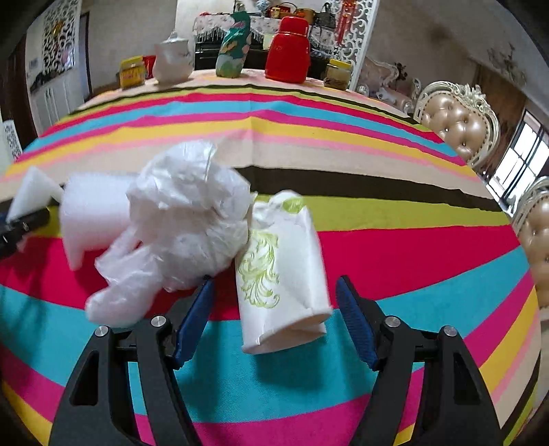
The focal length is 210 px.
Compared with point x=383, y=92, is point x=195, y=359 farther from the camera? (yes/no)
no

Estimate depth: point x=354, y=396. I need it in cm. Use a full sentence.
Point x=354, y=396 appears at a camera distance of 9.2 cm.

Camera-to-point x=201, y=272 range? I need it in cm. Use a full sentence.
The distance from the camera to point x=201, y=272 is 11.0 cm.

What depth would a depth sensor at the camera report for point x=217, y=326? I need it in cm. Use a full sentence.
The z-distance from the camera to point x=217, y=326 is 11.3 cm.

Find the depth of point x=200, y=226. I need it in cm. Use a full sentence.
Point x=200, y=226 lies at roughly 10.3 cm from the camera.

